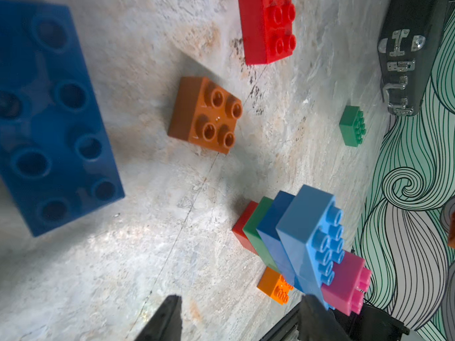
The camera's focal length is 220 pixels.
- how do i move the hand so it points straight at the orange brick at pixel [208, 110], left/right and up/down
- Left by 1.7 cm, up by 6.3 cm
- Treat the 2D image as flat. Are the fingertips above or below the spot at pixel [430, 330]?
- Above
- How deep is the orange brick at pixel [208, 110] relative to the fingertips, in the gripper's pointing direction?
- 6.0 cm
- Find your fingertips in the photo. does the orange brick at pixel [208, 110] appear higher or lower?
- Higher
